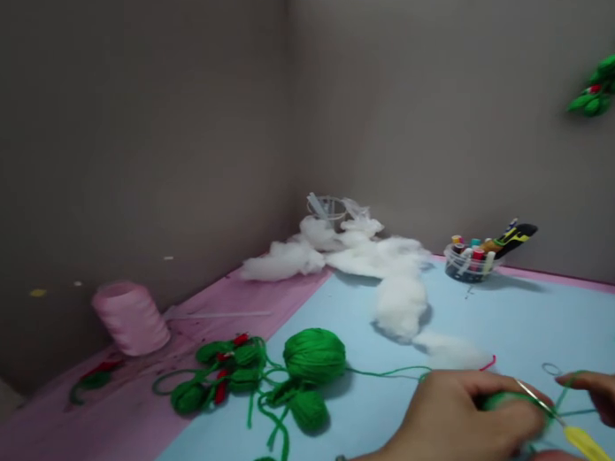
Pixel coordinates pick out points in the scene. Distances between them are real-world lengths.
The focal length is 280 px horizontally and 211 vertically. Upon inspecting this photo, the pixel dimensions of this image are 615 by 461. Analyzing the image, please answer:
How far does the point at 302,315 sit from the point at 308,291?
0.221ft

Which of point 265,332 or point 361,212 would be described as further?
point 361,212

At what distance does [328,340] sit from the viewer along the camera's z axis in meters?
0.28

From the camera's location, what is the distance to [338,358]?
0.27 m

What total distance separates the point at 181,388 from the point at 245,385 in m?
0.06

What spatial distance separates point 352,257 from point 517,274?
13.00 inches

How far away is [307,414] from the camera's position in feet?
0.77

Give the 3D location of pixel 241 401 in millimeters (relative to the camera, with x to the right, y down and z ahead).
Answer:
(-63, 224, 272)

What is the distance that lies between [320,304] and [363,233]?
20.6 cm

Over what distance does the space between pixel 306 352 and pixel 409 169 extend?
0.51 m

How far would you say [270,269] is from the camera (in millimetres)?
461

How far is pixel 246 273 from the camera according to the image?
18.13 inches

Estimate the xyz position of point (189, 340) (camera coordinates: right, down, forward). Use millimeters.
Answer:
(-145, 183, 359)

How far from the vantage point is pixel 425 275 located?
488 millimetres

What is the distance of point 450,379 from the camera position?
7.08 inches

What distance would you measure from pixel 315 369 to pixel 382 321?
124mm

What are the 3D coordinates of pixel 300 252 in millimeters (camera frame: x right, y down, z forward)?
(-9, 51, 473)

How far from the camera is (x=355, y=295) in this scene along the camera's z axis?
0.44 m

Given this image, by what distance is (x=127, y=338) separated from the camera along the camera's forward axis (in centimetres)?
32.7
